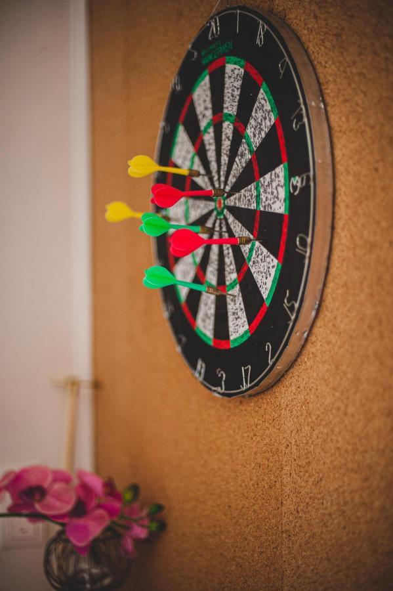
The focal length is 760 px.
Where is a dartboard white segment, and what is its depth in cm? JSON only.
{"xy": [229, 108], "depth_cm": 90.0}
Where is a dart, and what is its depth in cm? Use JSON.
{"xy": [196, 241], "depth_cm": 85.3}
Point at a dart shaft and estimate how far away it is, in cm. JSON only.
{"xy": [178, 171], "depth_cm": 92.9}
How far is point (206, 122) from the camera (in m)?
0.958
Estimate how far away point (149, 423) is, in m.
1.186
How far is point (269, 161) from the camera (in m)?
0.828
